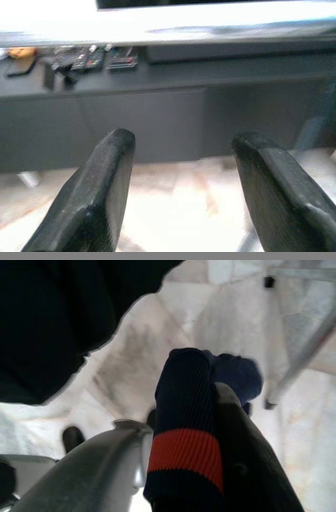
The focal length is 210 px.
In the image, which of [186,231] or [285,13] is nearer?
[285,13]

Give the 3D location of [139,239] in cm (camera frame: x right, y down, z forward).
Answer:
(-12.1, 45.9, 85.8)

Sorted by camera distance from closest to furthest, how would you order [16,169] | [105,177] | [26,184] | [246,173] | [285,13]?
[105,177] → [246,173] → [285,13] → [16,169] → [26,184]

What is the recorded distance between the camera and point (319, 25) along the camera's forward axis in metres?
0.128

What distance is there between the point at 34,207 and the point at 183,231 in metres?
0.700

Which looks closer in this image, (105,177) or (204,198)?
(105,177)

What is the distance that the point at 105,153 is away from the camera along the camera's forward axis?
0.071 metres

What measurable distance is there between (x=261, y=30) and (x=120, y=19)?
0.089 m

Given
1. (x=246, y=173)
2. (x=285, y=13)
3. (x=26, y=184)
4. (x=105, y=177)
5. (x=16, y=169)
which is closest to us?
(x=105, y=177)

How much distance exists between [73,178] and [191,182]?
1.009 metres

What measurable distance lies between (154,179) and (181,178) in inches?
5.46

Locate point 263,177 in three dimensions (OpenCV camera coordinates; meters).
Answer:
(0.031, 0.017, 0.070)

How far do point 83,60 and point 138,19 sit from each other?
70.7 cm

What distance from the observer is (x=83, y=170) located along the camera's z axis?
2.58 inches

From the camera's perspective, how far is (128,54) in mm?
782

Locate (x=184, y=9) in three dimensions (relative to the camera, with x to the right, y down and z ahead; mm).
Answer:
(10, -73, 136)

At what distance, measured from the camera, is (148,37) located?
5.43 inches

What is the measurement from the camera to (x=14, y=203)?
1030 millimetres

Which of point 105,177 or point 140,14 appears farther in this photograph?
point 140,14

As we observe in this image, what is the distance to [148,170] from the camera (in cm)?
111.4

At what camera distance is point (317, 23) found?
0.418ft

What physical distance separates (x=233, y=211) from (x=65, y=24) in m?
0.944

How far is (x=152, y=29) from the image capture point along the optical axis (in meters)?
0.136
